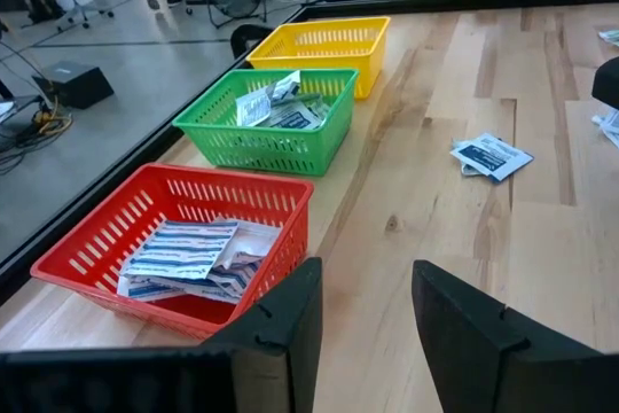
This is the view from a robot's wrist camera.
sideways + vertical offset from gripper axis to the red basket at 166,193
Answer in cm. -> 15.0 cm left / 3.5 cm down
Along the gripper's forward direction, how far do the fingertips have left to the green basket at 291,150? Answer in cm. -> 22.2 cm
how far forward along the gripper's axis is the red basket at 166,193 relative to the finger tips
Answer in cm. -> 19.1 cm
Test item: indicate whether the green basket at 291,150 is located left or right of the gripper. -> left
